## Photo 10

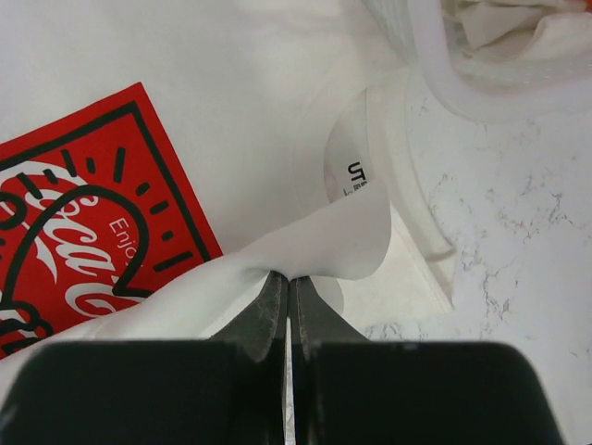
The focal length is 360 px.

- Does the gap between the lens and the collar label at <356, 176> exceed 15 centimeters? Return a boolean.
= True
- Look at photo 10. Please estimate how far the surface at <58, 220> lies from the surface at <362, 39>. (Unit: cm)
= 27.0
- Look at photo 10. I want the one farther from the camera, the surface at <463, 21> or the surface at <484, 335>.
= surface at <484, 335>
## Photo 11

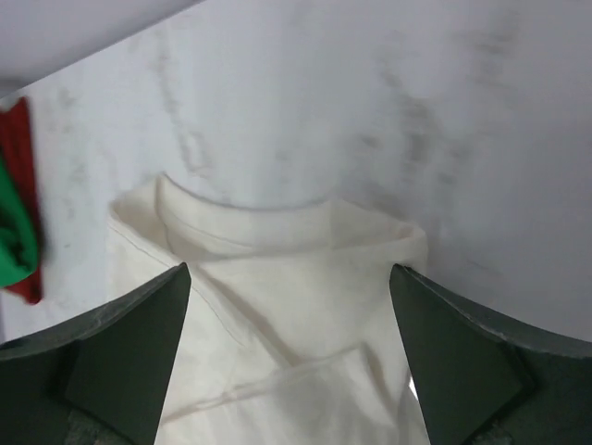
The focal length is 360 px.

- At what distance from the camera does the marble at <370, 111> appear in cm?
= 15.3
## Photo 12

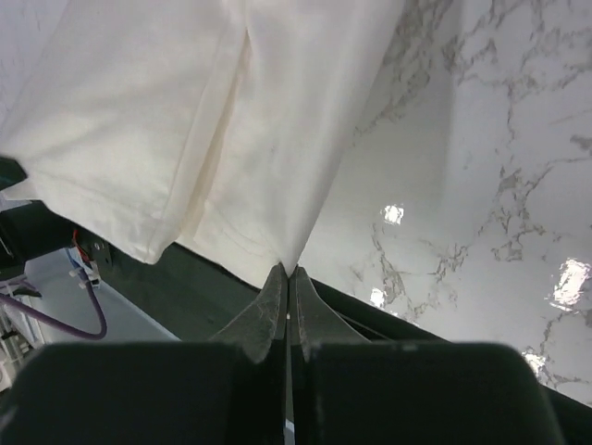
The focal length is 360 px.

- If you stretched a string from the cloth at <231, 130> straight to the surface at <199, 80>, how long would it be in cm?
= 3.3
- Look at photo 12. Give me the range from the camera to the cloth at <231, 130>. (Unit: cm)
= 19.8
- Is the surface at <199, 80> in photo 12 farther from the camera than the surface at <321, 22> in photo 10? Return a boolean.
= False
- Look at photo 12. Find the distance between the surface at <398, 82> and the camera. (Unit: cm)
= 16.2
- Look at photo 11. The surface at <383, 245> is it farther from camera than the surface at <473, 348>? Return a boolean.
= True
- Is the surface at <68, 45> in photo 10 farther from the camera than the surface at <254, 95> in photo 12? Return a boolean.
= True
